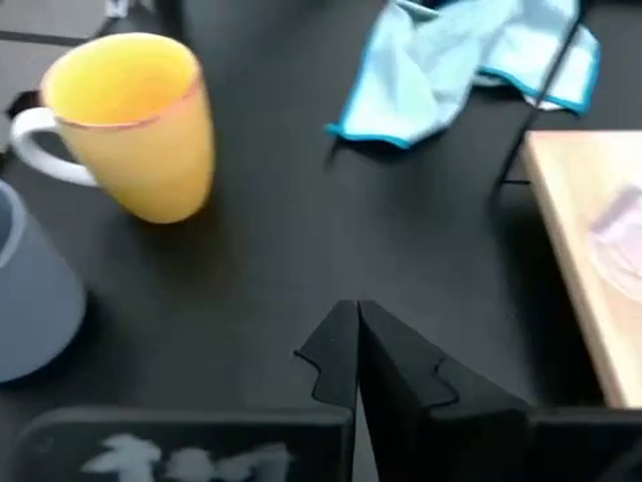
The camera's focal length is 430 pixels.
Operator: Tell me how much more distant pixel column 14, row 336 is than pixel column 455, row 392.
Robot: My estimate is 154 mm.
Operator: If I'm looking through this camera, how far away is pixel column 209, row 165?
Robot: I'd estimate 292 mm.
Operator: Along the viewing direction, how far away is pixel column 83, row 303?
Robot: Estimated at 263 mm.
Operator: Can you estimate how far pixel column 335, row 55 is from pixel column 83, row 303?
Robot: Estimated: 317 mm.
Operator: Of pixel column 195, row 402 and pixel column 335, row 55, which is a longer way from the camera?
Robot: Pixel column 335, row 55.
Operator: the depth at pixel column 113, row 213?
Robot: It's roughly 317 mm from the lens.
